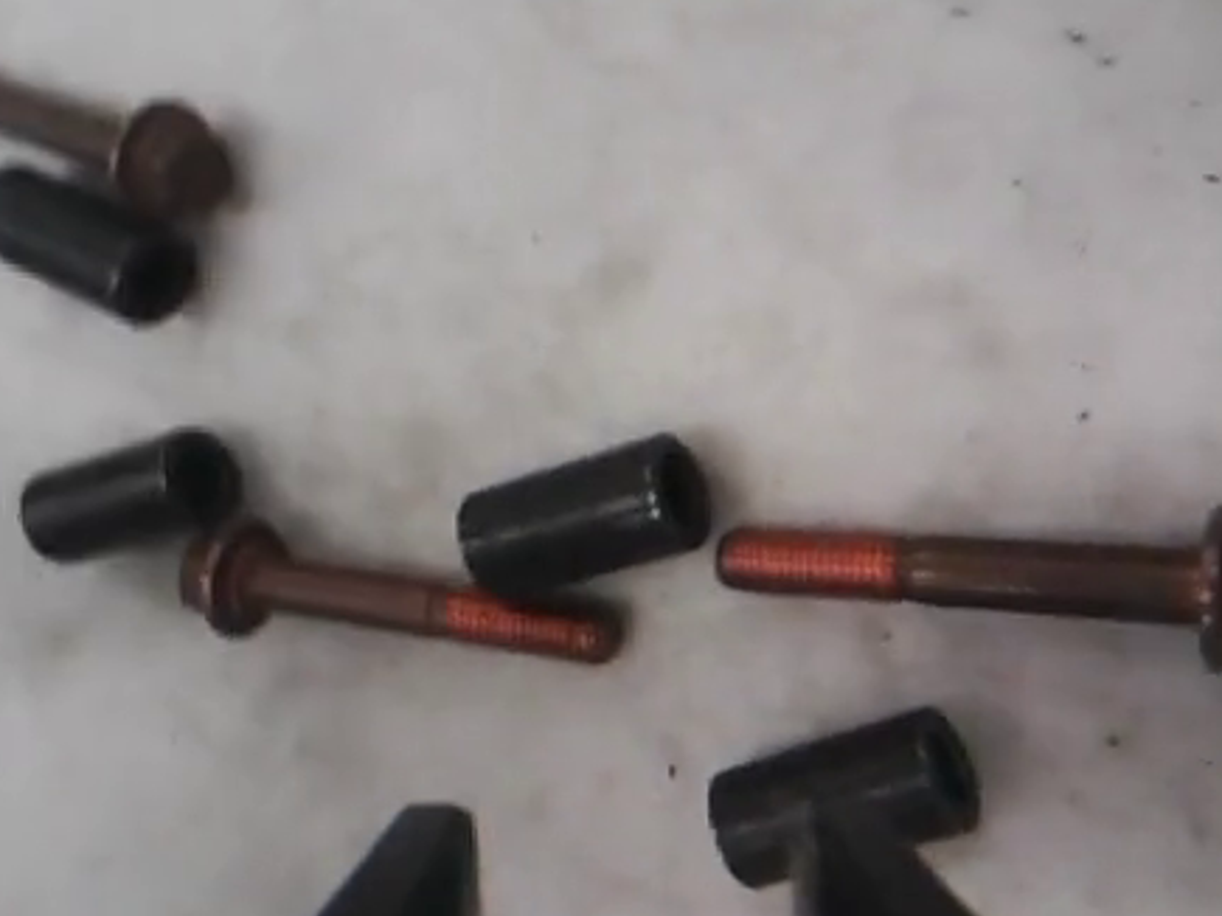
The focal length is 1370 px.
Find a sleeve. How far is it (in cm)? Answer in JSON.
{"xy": [844, 782], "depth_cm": 19.1}
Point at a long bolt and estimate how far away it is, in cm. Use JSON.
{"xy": [1012, 577], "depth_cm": 18.2}
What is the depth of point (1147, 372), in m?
0.178
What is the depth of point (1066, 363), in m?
0.182
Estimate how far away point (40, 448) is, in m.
0.257
